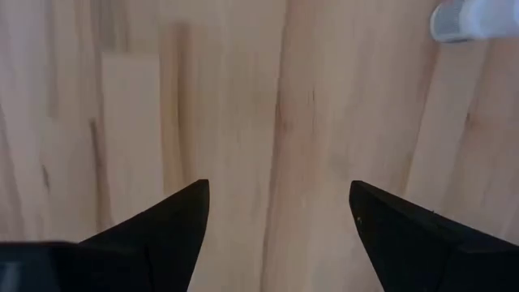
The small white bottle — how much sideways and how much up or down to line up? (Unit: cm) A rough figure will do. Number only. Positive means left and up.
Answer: (-14, 8)
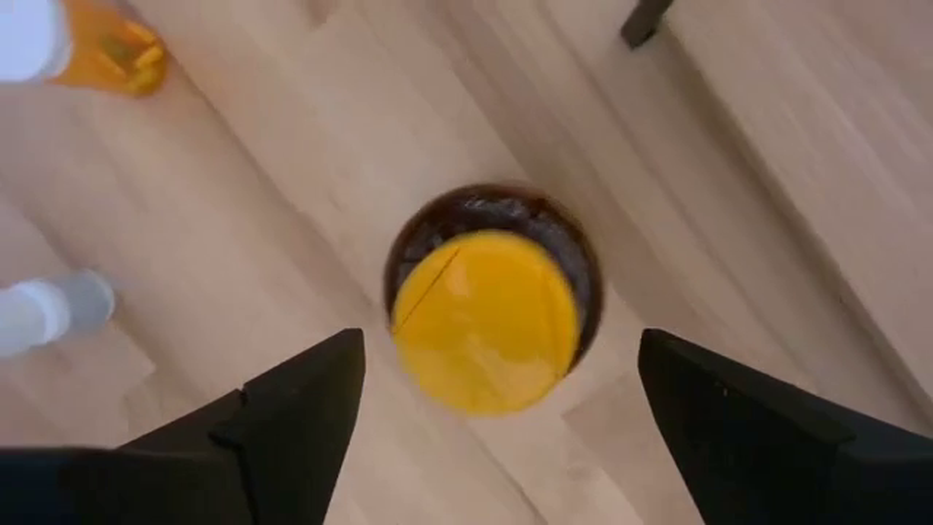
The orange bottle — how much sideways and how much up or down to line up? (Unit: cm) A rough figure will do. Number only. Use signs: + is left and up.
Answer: (18, 7)
